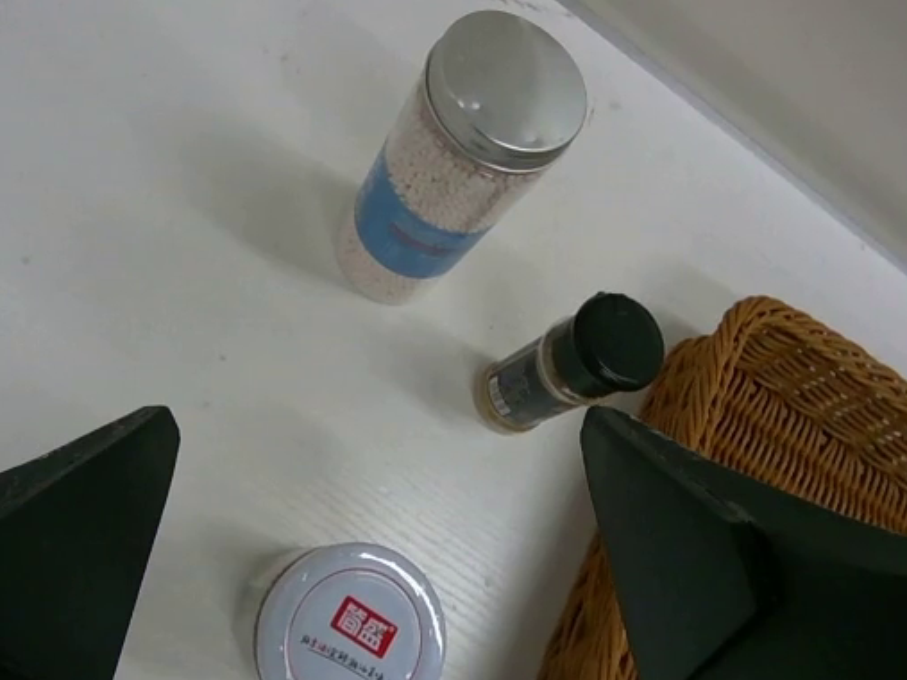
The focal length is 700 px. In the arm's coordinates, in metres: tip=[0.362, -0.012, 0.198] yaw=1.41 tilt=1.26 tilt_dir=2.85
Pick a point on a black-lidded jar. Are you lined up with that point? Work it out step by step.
Black-lidded jar: at (600, 353)
Where the gripper would land if lowered vertically: (246, 517)
Offset right in the picture ≈ 0.117 m
Offset up in the picture ≈ 0.054 m
Picture right, in the arm's axes = (cos(yaw), sin(yaw)) = (cos(1.41), sin(1.41)) = (0.160, 0.987)
Picture up, in the arm's axes = (-sin(yaw), cos(yaw)) = (-0.987, 0.160)
Move = offset right · picture right + offset up · picture up = 0.117 · (0.160, 0.987) + 0.054 · (-0.987, 0.160) = (-0.035, 0.124) m
Goal = tip + move = (0.362, -0.012) + (-0.035, 0.124) = (0.327, 0.112) m
Length of the move = √((-0.035)² + 0.124²) = 0.129 m
Lined up (within 0.02 m)? 0.129 ≥ 0.02, so no
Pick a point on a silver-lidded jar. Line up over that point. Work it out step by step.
Silver-lidded jar: at (492, 111)
Where the gripper would land if lowered vertically: (246, 517)
Offset right in the picture ≈ 0.050 m
Offset up in the picture ≈ 0.117 m
Picture right, in the arm's axes = (cos(yaw), sin(yaw)) = (cos(1.41), sin(1.41)) = (0.160, 0.987)
Picture up, in the arm's axes = (-sin(yaw), cos(yaw)) = (-0.987, 0.160)
Move = offset right · picture right + offset up · picture up = 0.050 · (0.160, 0.987) + 0.117 · (-0.987, 0.160) = (-0.107, 0.068) m
Goal = tip + move = (0.362, -0.012) + (-0.107, 0.068) = (0.255, 0.056) m
Length of the move = √((-0.107)² + 0.068²) = 0.127 m
Lined up already (within 0.02 m)? 0.127 ≥ 0.02, so no
